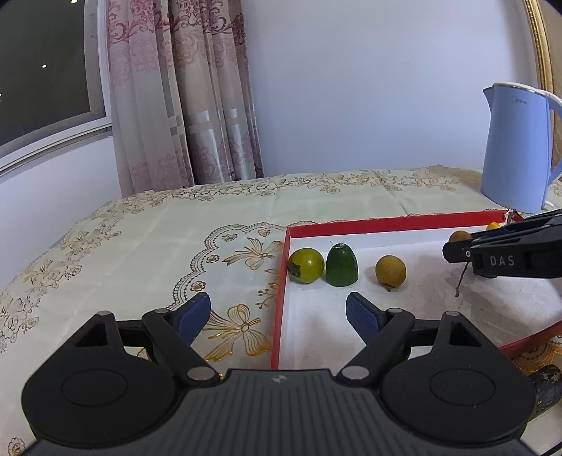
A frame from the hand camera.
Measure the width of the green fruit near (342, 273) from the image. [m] Measured across, the green fruit near (342, 273) comes to 0.030 m.
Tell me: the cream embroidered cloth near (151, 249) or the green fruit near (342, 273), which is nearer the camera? In the comparison between the cream embroidered cloth near (151, 249) and the green fruit near (342, 273), the closer to the camera is the green fruit.
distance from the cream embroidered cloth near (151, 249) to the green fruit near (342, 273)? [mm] In the real scene, the cream embroidered cloth near (151, 249) and the green fruit near (342, 273) are separated by 279 mm, point to point.
